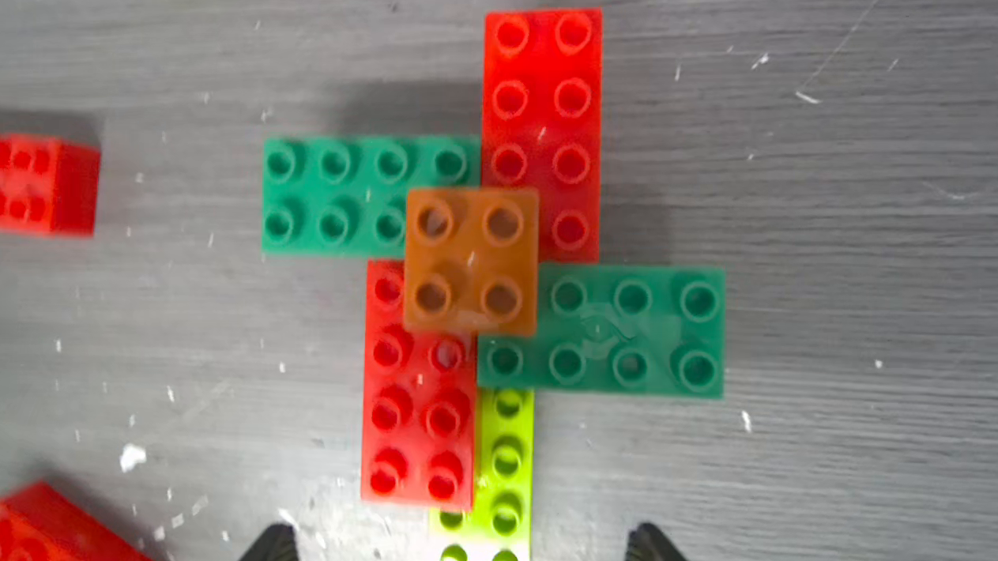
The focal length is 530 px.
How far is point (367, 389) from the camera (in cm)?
14.8
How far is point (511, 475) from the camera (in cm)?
15.6
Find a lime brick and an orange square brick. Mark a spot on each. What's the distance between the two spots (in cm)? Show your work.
Lime brick: pixel (508, 472), depth ~ 15.7 cm
Orange square brick: pixel (469, 260), depth ~ 12.4 cm
Offset in the image plane ~ 6.0 cm
Depth offset = 15.7 - 12.4 = 3.3 cm
Total distance = sqrt(offset in the image plane**2 + depth offset**2) = sqrt(6.0**2 + 3.3**2) = 6.8 cm
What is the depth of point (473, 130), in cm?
18.3
